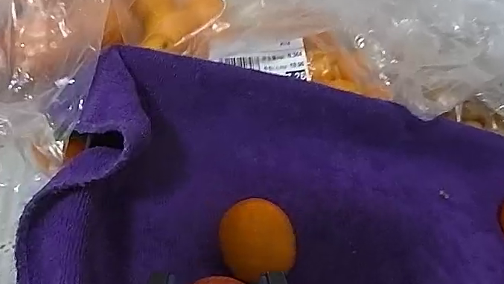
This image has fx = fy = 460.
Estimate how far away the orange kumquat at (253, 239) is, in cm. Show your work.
Actual size ≈ 3.1 cm
Edge pixels: (220, 251), (292, 227)
Size in the image = √((292 - 220)² + (251 - 227)²) = 76 px
Distance = focal length · actual size / size in the image = 460 · 3.1 / 76 = 18.8 cm
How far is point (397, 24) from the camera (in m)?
0.276
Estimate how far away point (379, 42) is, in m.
0.272
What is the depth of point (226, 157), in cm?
23.6
